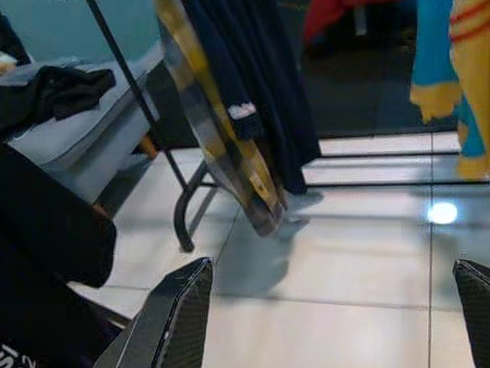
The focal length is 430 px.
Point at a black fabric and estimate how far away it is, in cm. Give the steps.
Position in the image: (50, 223)
Edge pixels: (6, 234), (50, 177)
Size in pixels = √((50 - 6)² + (234 - 177)²) = 72 px
Real size ≈ 7.1 cm
Distance from the camera = focal length × real size / size in pixels = 430 × 7.1 / 72 = 42.4 cm
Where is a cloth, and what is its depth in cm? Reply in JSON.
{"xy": [236, 164], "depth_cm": 80.3}
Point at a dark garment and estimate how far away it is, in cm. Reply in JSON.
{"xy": [60, 92], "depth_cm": 112.3}
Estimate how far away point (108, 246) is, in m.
0.503
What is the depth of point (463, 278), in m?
0.108
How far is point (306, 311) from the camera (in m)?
0.900
